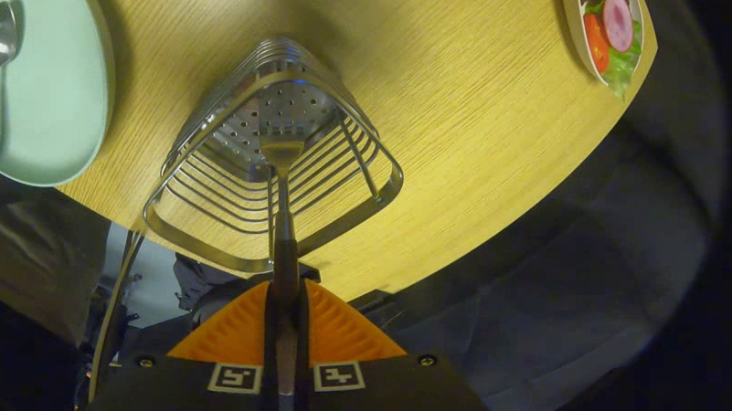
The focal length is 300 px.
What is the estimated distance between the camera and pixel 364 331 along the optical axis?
0.332ft

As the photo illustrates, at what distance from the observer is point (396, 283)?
434mm

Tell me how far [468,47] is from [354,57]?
0.085 metres

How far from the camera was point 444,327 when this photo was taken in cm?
65.2

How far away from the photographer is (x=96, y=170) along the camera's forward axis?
176 millimetres

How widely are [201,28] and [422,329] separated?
74.4cm

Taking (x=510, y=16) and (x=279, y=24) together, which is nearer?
(x=279, y=24)

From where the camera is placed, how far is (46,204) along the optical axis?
0.265 m

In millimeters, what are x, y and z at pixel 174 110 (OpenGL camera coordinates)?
(-126, 72, -160)

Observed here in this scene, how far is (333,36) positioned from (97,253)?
1.732 feet

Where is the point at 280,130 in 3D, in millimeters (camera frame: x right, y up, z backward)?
(-53, 54, -176)

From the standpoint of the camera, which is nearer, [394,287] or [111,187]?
[111,187]

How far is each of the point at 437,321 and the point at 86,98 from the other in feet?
2.493

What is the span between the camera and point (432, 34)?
0.533 ft

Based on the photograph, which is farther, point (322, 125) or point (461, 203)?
point (461, 203)

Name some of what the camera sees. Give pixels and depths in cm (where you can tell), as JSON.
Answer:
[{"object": "pale green plate", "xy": [56, 84], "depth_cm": 10.4}, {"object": "wire cutlery holder", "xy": [269, 156]}, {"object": "fork", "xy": [283, 193]}]

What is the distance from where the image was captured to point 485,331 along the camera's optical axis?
0.597 meters

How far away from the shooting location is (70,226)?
0.300 metres
